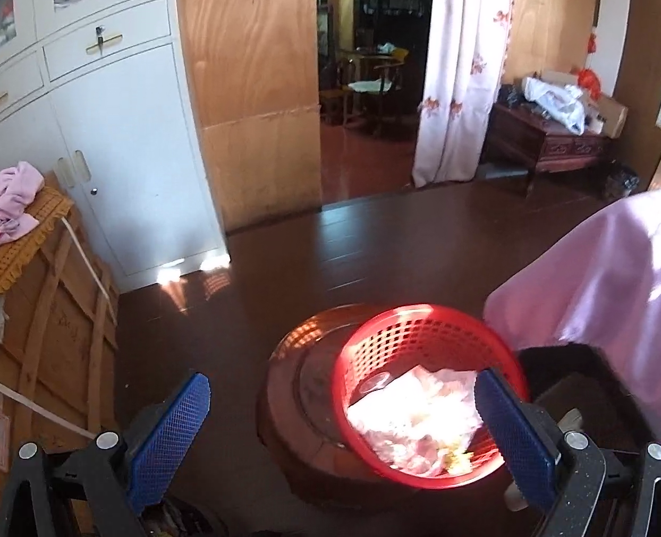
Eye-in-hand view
The spot at pixel (227, 64) appears at a camera distance of 106.6 cm.
From the viewpoint of this photo, the spot at pixel (476, 82) is 143.7 cm away.
The depth of the spot at pixel (211, 257) is 120.8 cm.
